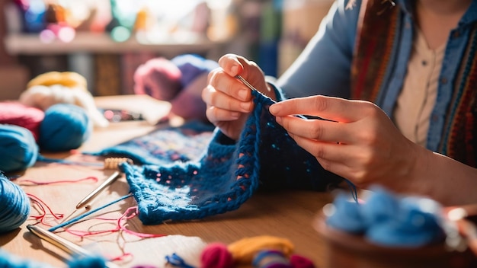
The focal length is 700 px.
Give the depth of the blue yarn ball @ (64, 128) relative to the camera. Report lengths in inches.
Approximately 48.0 in.
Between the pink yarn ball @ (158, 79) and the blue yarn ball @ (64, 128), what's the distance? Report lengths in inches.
That's roughly 13.1 in.
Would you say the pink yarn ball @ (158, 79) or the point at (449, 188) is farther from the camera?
The pink yarn ball @ (158, 79) is further.
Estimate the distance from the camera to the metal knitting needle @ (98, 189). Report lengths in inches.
It's 38.6 in away.
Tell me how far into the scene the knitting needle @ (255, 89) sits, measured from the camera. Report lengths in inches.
That's 38.5 in.
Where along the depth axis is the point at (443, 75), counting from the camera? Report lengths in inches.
Around 45.0 in.
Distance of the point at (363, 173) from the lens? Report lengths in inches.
Around 35.6 in.
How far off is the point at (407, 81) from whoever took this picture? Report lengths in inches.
I'd estimate 47.7 in.
